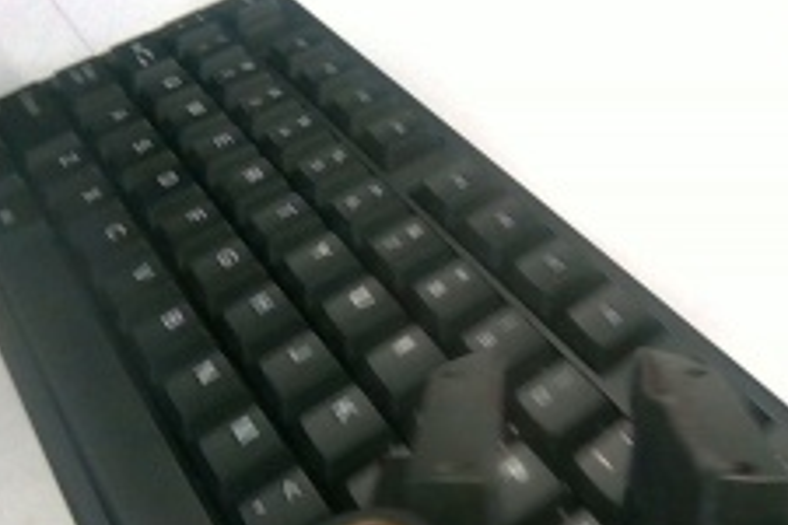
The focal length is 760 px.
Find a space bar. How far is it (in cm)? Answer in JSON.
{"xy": [152, 505], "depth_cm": 15.0}
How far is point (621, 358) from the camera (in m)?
0.16
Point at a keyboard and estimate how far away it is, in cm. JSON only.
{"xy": [246, 243], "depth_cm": 19.6}
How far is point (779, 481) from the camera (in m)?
0.07
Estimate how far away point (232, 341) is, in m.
0.17
